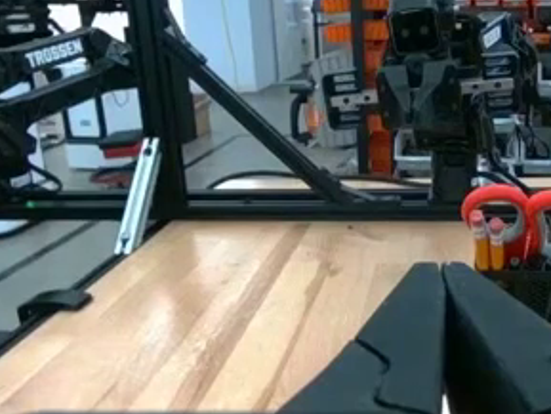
### distance from camera to the scissors @ 529,214? Answer in centimetres.
32.4

### Depth to the surface at 197,304, please. Answer in centimetres.
59.0

### For the surface at 363,48 and the surface at 466,325, how much farther from the camera is the first? Answer in centimetres.
255.3

### How far from the camera would you say the surface at 56,102 is? Answer in centimetres.
91.0

### Depth estimate for the surface at 0,237, please. Answer in centimetres.
339.1

